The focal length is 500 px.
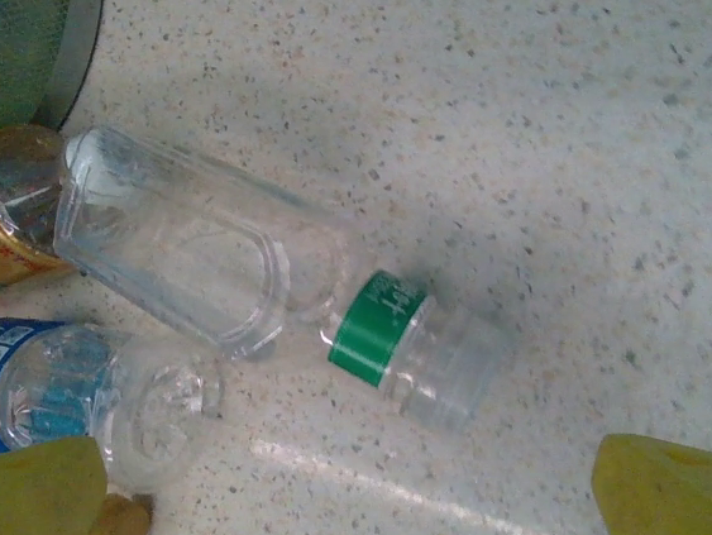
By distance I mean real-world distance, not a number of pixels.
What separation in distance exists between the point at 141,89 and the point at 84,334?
0.118m

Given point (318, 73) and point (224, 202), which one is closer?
point (224, 202)

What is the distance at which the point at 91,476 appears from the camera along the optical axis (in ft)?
0.287

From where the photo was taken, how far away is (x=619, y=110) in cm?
16.4

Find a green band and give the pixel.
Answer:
(377,328)

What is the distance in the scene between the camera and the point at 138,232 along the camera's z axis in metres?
0.167

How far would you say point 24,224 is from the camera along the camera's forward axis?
0.195 metres

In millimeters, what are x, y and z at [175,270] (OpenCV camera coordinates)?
(-60, 1, 162)

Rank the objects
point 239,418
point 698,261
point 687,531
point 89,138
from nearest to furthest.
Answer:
point 687,531
point 698,261
point 89,138
point 239,418

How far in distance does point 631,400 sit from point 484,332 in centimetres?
6.1

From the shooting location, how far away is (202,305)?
160mm

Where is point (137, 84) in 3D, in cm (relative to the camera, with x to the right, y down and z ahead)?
(-10.5, -8.8, 23.3)

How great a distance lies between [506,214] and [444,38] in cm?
6.8

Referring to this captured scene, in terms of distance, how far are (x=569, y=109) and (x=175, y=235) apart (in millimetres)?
139

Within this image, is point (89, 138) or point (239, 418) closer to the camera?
point (89, 138)

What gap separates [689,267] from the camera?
0.527 feet

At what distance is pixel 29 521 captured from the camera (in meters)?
0.071

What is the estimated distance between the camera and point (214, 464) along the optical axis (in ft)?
0.769
